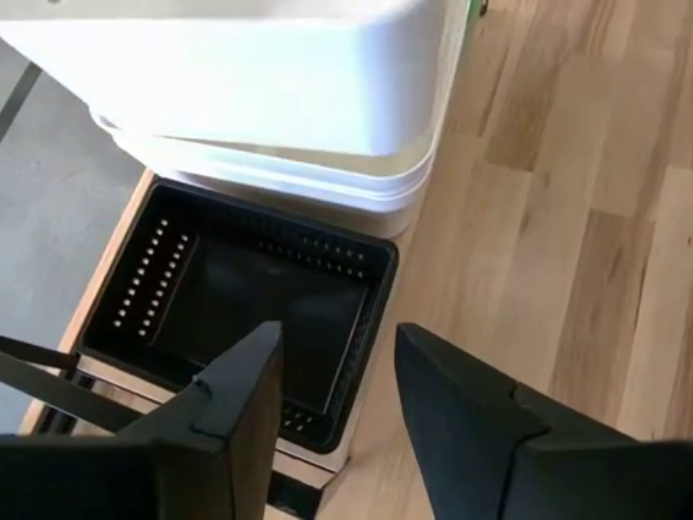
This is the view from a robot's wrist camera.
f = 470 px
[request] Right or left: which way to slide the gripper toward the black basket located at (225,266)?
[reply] Left
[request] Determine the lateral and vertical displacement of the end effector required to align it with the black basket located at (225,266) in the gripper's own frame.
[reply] Left 6.7 centimetres / down 5.9 centimetres
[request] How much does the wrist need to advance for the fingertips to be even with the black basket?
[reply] About 21.4 centimetres
